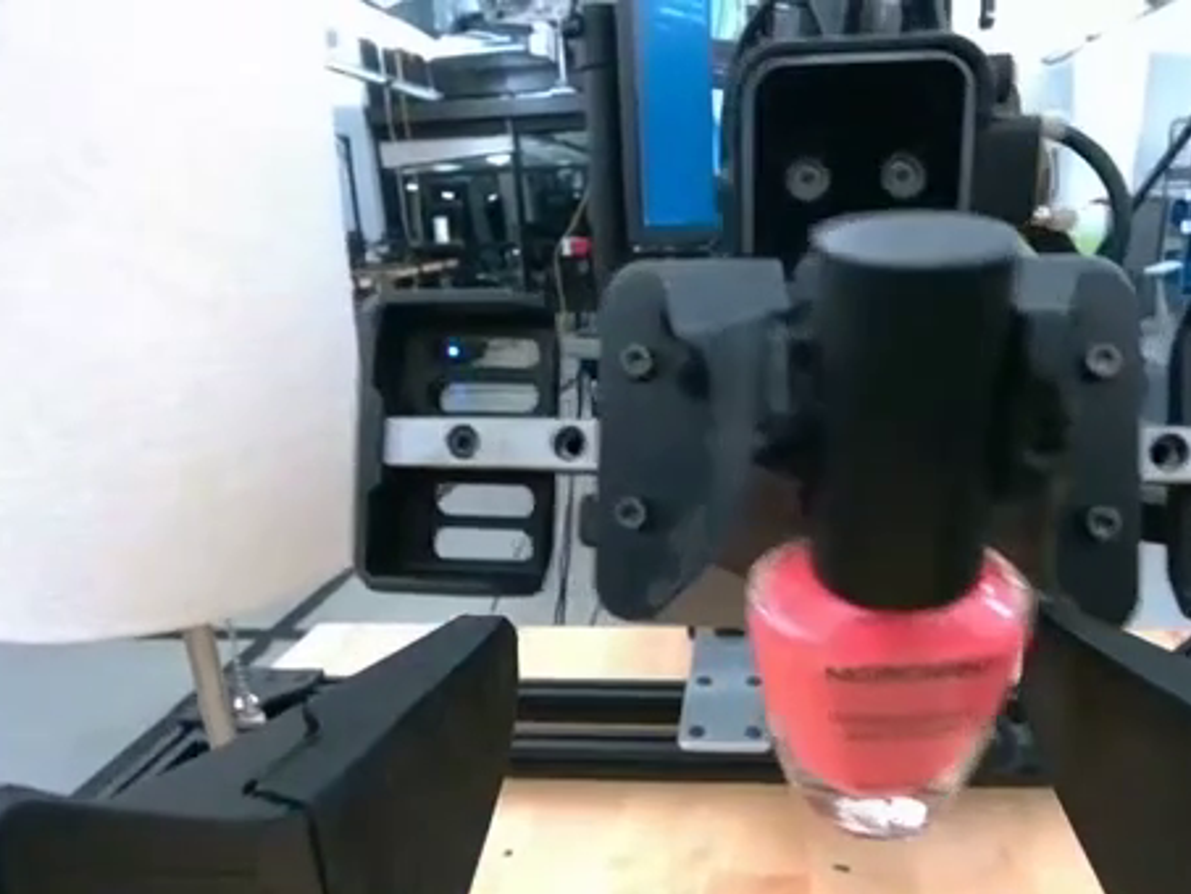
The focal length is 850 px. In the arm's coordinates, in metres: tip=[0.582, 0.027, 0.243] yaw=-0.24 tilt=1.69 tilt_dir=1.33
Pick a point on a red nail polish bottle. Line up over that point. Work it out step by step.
Red nail polish bottle: at (895, 669)
Where the gripper would land: (766, 631)
Gap right in the picture ~ 0.010 m
Gap up in the picture ~ -0.027 m
Picture right, in the arm's axes = (cos(yaw), sin(yaw)) = (cos(-0.24), sin(-0.24)) = (0.971, -0.238)
Picture up, in the arm's axes = (-sin(yaw), cos(yaw)) = (0.238, 0.971)
Move = gap right * picture right + gap up * picture up = 0.010 * (0.971, -0.238) + (-0.027) * (0.238, 0.971) = (0.003, -0.029) m
New position = tip + move = (0.582, 0.027) + (0.003, -0.029) = (0.585, -0.002) m
Length of the move = sqrt(0.003**2 + (-0.029)**2) = 0.029 m
Already lined up (within 0.02 m)? 0.029 >= 0.02, so no
